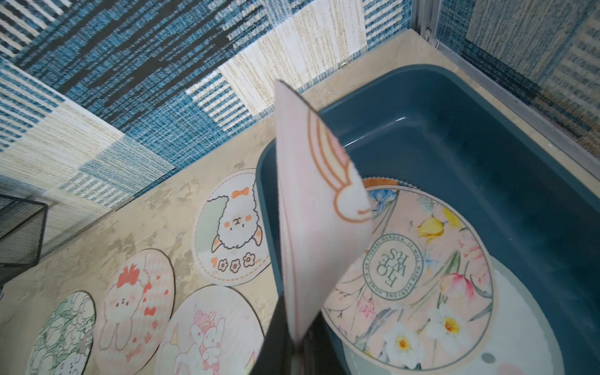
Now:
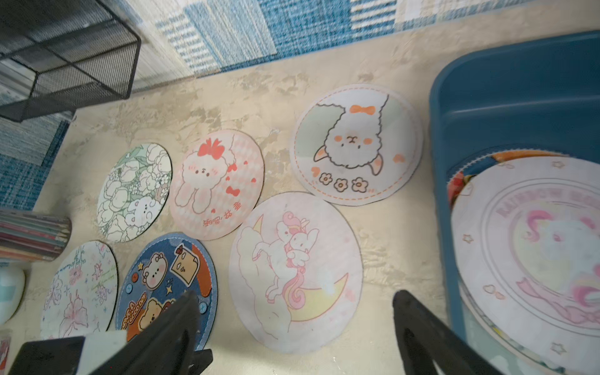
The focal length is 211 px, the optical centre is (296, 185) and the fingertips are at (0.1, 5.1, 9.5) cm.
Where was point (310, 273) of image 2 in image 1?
[224, 367]
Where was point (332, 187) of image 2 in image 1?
[229, 271]
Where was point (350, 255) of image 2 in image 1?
[253, 331]
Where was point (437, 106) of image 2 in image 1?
[262, 184]
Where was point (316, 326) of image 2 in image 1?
out of view
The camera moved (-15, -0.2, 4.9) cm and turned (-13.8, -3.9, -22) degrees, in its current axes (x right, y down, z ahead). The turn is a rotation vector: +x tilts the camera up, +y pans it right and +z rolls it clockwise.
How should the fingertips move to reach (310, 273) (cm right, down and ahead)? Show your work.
Match in image 1: (224, 367)
Lens distortion: small
Corrected for the turn = (224, 367) rotated by (13.8, 3.9, 22) degrees = (204, 261)
Parallax in x = 204 - 310 = -106 px
Pixels from centre = 204 - 296 = -92 px
Depth = (focal length · move right - pixels from centre · move ahead) / parallax = (211 · (-15) - (-92) · 4.9) / (-106) = (-3165 - (-450.8)) / (-106) = -2714.2 / (-106) = 25.6 cm
Right of the camera ≈ 1.7 cm
Down from the camera ≈ 9.9 cm
From the fingertips = (right, down, depth) - fingertips = (1.7, 9.9, 25.6) - (0.1, 5.1, 9.5) = (1.6, 4.8, 16.1) cm
If I closed now, would that point be between the fingertips? no
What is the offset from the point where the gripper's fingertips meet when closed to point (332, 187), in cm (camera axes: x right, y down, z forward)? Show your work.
Match in image 1: (229, 271)
Lens distortion: small
Corrected for the turn = (229, 271) rotated by (13.8, 3.9, 22) degrees = (231, 190)
Parallax in x = 231 - 332 = -101 px
Pixels from centre = 231 - 296 = -65 px
Depth = (focal length · move right - pixels from centre · move ahead) / parallax = (211 · (-15) - (-65) · 4.9) / (-101) = (-3165 - (-318.5)) / (-101) = -2846.5 / (-101) = 28.2 cm
Right of the camera = (x - centre x) · depth / focal length = (332 - 296) · 28.2 / 211 = 4.8 cm
Down from the camera = (y - centre y) · depth / focal length = (187 - 185) · 28.2 / 211 = 0.3 cm
From the fingertips = (right, down, depth) - fingertips = (4.8, 0.3, 28.2) - (0.1, 5.1, 9.5) = (4.7, -4.8, 18.7) cm
If I closed now, would that point be between the fingertips? no
